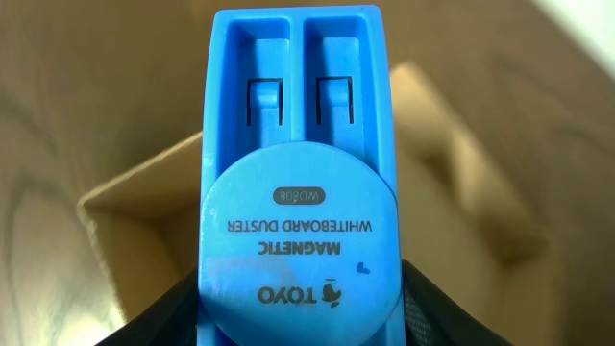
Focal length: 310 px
Query: Quick one: depth of pixel <469, 48>? A rough figure will do. Tell me briefly.
Result: Close to 33cm.
Query: the depth at pixel <503, 233>? A rough figure will do. Tell me briefly.
Result: Roughly 28cm from the viewpoint.
Query: Compute the norm of the vector from pixel <373, 322> to pixel <307, 55>. A rough figure will do. Tell me briefly.
Result: Roughly 8cm in a straight line.
Query: Could you figure out which of pixel <156, 74> and pixel <275, 234> is farther away? Tell me briefly.
Result: Probably pixel <156, 74>.
